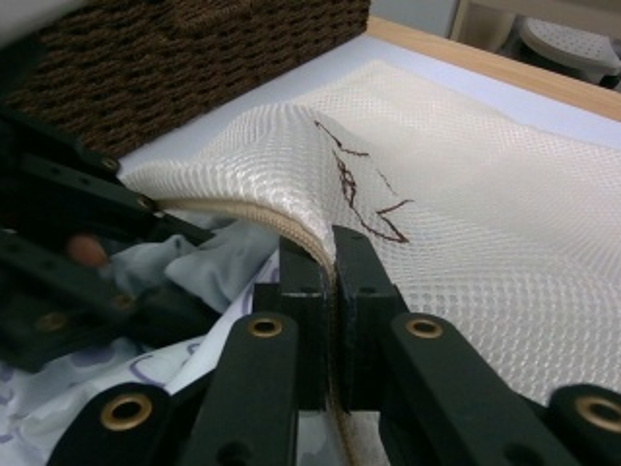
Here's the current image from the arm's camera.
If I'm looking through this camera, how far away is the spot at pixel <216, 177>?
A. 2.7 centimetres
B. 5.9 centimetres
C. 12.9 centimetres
C
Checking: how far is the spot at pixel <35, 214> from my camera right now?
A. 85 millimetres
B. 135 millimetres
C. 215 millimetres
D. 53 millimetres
B
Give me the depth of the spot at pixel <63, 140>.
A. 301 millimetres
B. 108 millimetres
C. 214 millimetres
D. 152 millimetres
D
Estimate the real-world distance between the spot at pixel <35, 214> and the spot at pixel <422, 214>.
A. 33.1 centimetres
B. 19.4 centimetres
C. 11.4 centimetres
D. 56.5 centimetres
B
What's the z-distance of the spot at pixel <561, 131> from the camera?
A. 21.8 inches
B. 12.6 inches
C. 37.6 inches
B
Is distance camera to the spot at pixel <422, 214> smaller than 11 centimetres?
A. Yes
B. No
B
